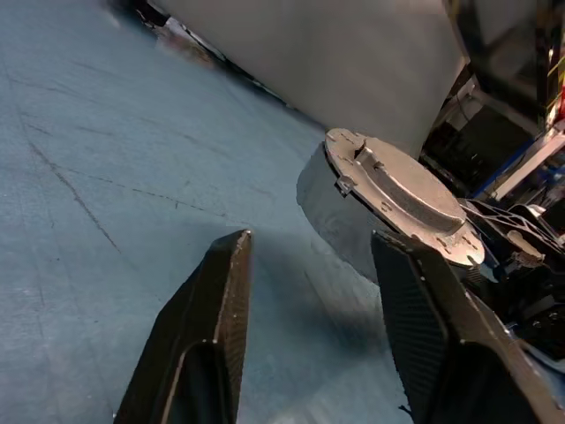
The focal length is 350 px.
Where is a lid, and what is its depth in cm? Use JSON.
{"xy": [402, 189], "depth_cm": 15.9}
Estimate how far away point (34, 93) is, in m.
0.181
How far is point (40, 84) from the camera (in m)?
0.190
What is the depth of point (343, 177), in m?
0.153
